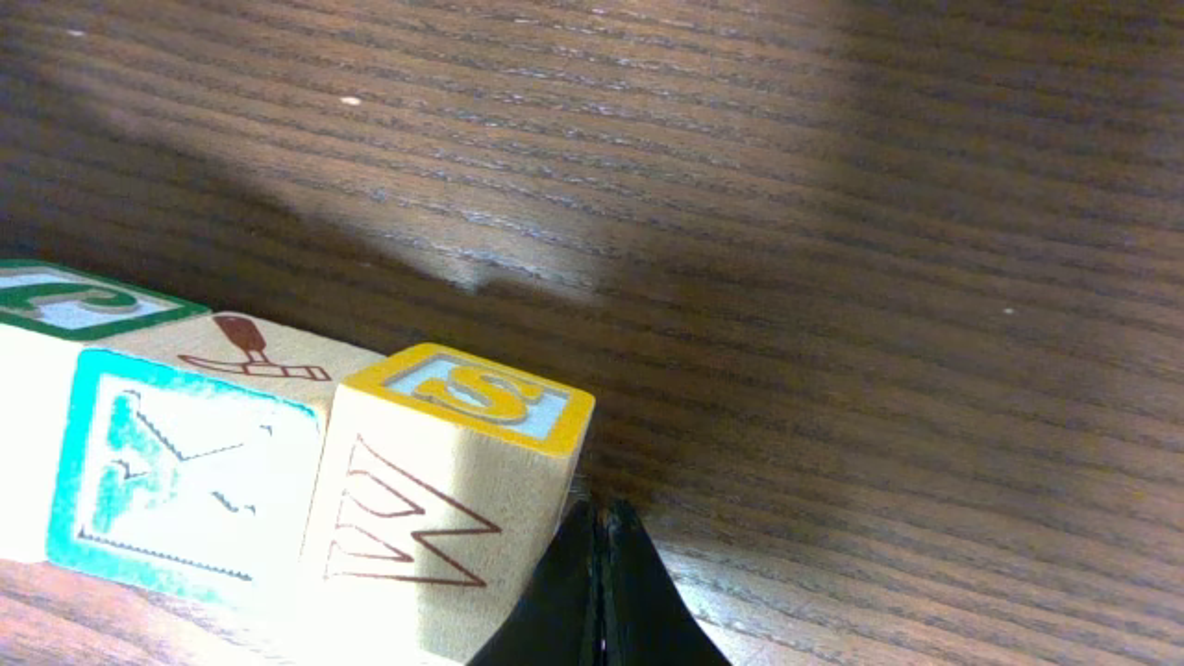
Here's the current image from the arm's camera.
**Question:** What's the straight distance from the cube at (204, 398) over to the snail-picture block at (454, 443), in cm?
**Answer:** They're about 3.2cm apart.

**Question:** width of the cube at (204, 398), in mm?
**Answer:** It measures about 32mm.

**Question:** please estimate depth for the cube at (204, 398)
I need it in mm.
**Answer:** The camera is 74mm from the cube at (204, 398).

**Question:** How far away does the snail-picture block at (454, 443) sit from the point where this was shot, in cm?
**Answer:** 7.2cm from the camera.

